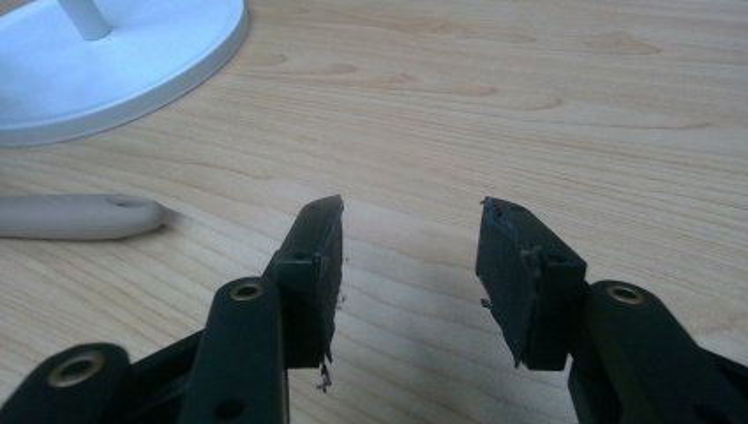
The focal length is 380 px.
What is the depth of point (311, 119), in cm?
20.4
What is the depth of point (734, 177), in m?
0.157
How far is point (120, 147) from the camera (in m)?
0.204
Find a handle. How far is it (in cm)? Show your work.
Pixel: (60, 216)
Opposite edges: (82, 195), (82, 239)
Size in pixels = 239 - 195 = 44 px
Physical size ≈ 1.8 cm
Depth = focal length · physical size / size in pixels = 380 · 1.8 / 44 = 15.5 cm
